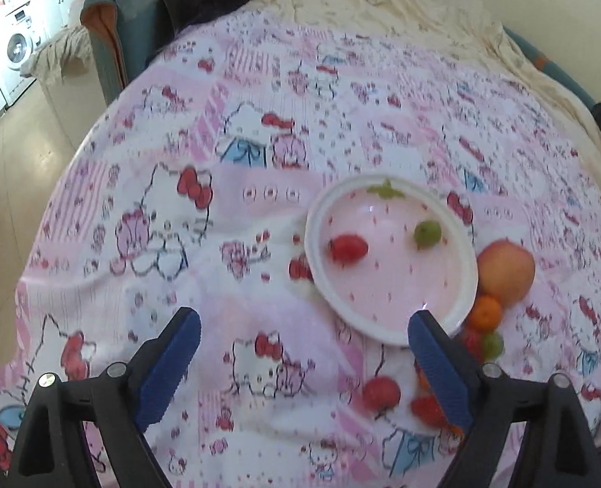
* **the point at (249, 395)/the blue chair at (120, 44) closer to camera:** the point at (249, 395)
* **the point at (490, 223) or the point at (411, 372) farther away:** the point at (490, 223)
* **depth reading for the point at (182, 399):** 7.2 in
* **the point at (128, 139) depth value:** 10.5 in
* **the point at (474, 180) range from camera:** 13.8 in
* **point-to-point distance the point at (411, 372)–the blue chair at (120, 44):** 22.4 in
